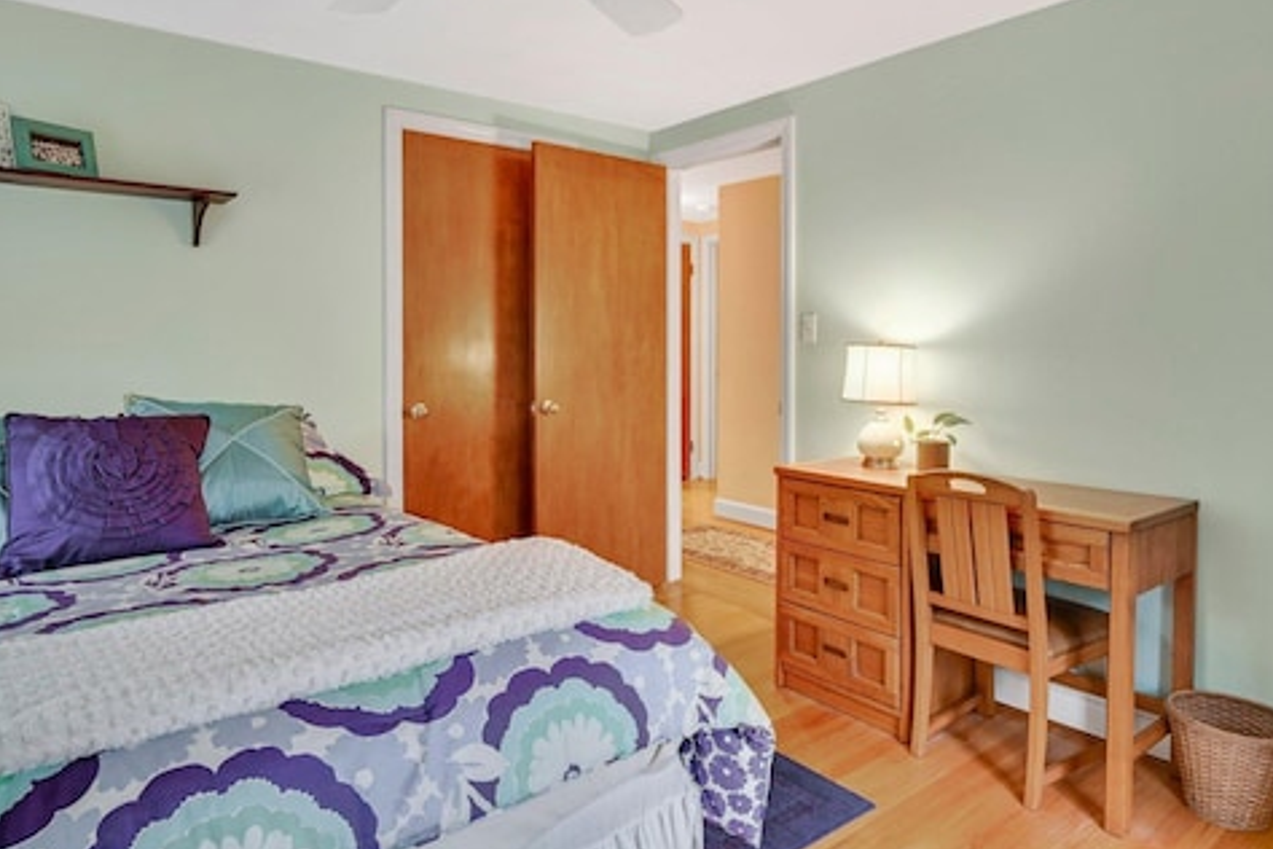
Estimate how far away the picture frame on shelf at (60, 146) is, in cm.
255.5
